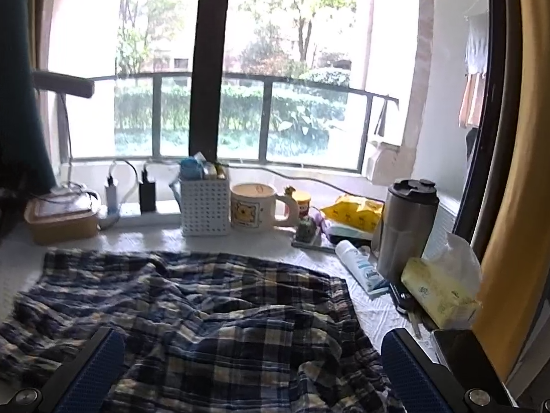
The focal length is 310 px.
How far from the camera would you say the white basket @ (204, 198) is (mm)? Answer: 571 millimeters.
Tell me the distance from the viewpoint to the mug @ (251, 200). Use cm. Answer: 59.6 centimeters.
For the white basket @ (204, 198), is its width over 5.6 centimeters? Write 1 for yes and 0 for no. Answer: 1
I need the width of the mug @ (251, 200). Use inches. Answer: 5.4 inches.
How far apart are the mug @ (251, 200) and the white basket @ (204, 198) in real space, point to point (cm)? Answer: 9.2 centimeters.
